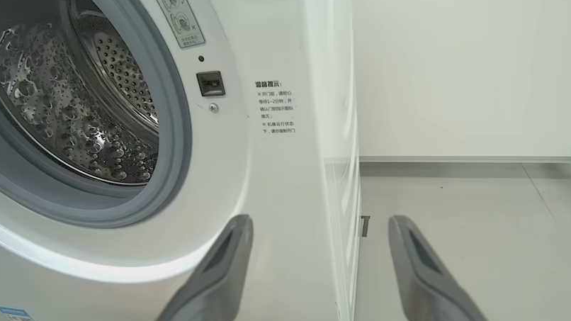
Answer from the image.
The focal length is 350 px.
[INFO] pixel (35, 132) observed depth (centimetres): 52
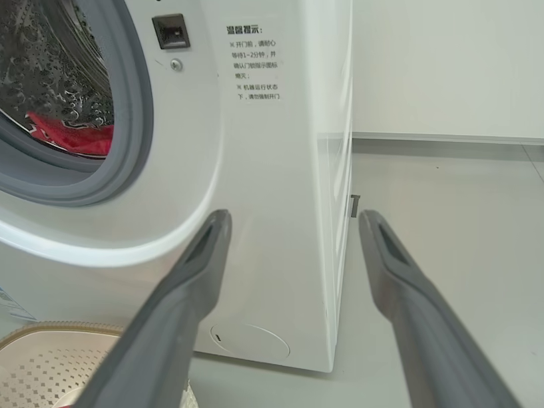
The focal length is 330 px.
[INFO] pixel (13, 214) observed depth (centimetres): 39
